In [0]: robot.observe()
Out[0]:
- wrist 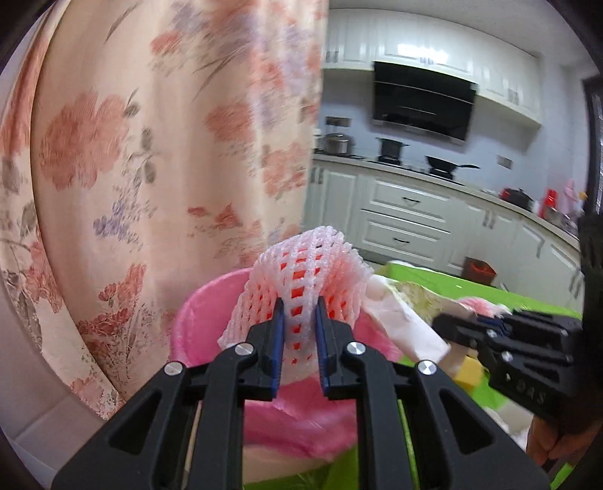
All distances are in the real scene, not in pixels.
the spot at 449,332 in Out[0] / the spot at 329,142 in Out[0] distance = 2.002 m.
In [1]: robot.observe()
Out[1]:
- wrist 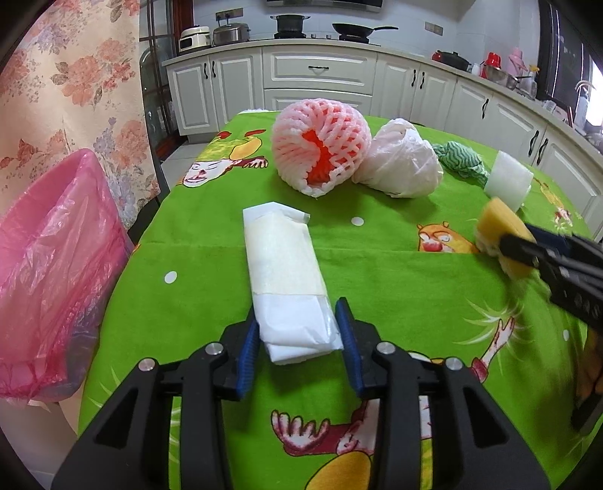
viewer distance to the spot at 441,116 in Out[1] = 1.243 m.
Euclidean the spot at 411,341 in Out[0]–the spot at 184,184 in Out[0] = 0.332 m.
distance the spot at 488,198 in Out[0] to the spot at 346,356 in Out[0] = 1.860 m.
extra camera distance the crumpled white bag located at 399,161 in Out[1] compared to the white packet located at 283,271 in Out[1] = 0.056 m.
